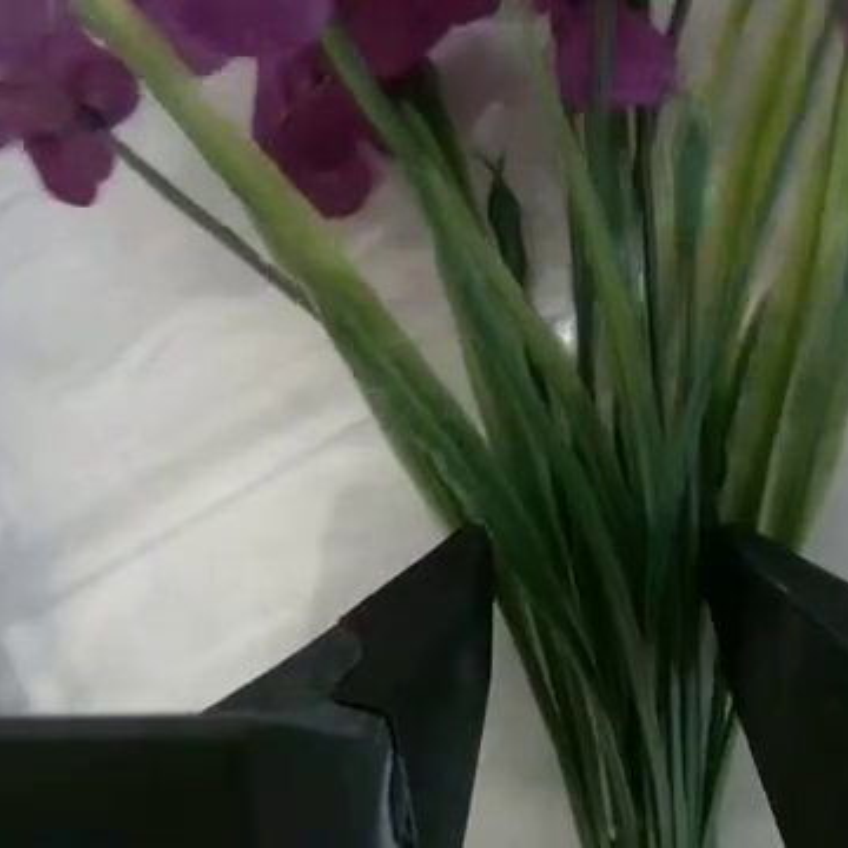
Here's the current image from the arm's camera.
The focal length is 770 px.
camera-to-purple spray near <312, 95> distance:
0.11 metres
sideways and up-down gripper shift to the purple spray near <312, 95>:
left by 0.04 metres and up by 0.06 metres
